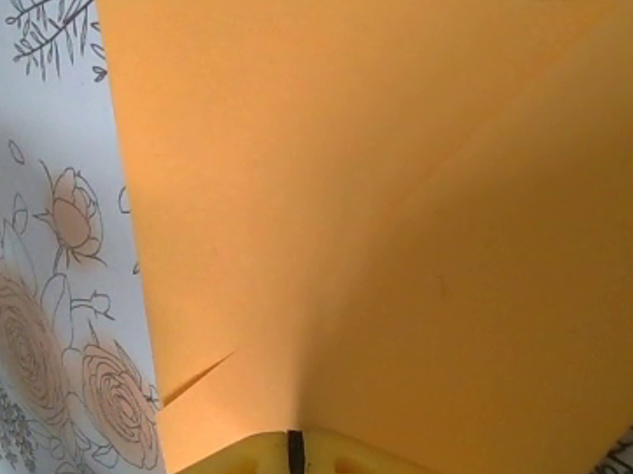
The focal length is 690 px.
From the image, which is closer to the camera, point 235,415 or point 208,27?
point 208,27

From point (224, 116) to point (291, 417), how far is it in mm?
41

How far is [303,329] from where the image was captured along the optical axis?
0.086 m

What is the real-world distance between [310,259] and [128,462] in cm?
8.2

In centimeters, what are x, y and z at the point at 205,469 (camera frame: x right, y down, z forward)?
(-1.3, 2.7, 7.9)

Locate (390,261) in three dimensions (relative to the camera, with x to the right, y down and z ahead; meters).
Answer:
(0.008, 0.003, 0.073)

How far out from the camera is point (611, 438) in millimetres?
63

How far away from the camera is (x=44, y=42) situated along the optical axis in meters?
0.112

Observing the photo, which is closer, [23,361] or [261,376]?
[261,376]

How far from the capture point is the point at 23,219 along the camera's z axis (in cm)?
14.0

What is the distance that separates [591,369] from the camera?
6.2 centimetres

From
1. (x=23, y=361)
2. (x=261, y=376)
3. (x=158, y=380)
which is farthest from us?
(x=23, y=361)

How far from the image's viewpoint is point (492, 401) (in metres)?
0.070

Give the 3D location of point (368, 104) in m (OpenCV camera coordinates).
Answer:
(0.005, -0.014, 0.069)

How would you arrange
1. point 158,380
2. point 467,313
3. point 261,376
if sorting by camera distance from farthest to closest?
point 158,380 > point 261,376 > point 467,313

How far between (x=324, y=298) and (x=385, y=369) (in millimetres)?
11

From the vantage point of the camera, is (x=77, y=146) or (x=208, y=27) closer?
(x=208, y=27)

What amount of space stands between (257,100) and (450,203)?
27mm

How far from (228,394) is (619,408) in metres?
0.058

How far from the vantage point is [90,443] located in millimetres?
151

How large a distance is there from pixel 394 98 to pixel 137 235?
56mm

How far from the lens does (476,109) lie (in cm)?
6.1

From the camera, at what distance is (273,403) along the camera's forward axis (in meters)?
0.095
